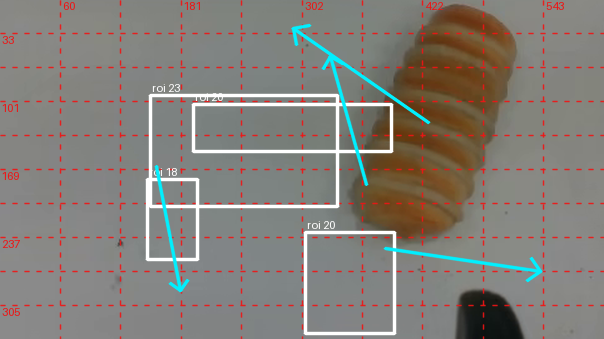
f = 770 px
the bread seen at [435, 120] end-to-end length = 13 cm
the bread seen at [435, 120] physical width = 6 cm
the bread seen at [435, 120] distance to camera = 38 cm
